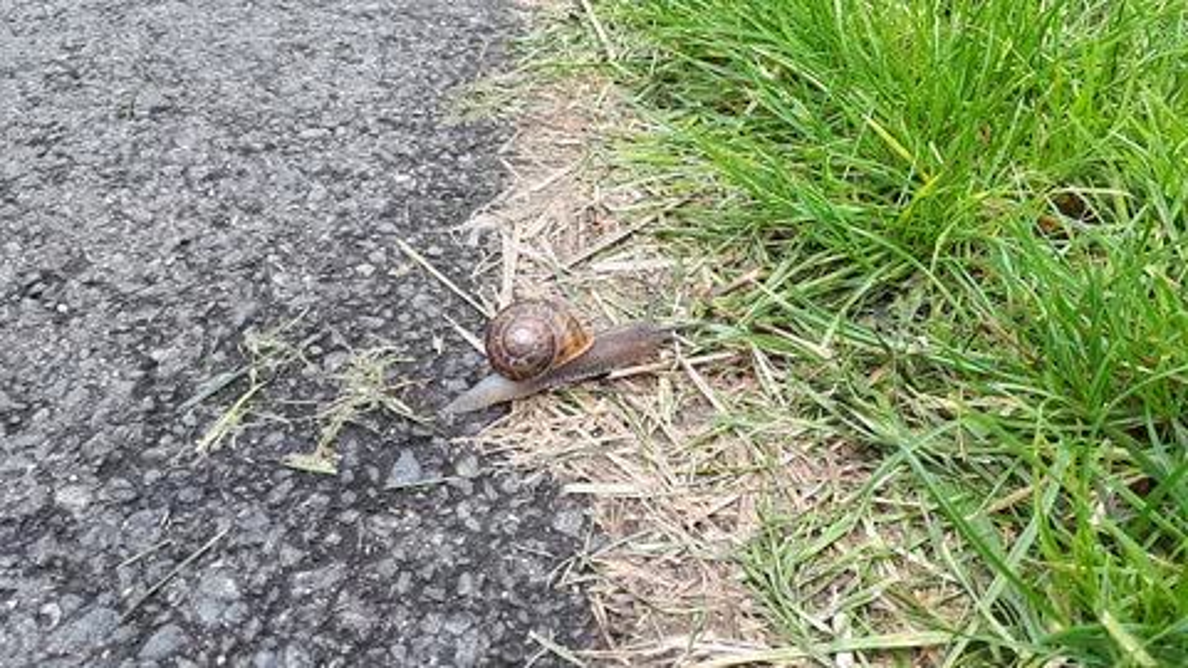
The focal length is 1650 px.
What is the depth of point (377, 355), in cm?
50.9
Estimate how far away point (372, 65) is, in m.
0.659
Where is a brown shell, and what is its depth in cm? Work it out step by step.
Location: (533, 340)
Edge pixels: (486, 347), (585, 330)
Span in the image = √((585 − 486)² + (347 − 330)²) = 100 px
Actual span ≈ 3.0 cm
Depth = focal length × actual span / span in the image = 1650 × 3.0 / 100 = 49.5 cm
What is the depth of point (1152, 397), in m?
0.445
